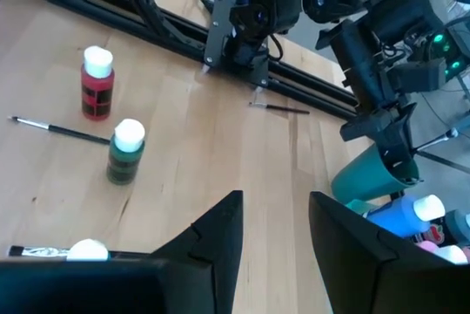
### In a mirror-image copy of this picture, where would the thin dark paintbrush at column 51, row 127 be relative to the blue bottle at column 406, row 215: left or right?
Right.

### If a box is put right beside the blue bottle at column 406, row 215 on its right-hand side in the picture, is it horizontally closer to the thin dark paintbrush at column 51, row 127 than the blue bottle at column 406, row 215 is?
No.

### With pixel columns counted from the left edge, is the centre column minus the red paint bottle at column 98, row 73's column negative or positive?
Positive.

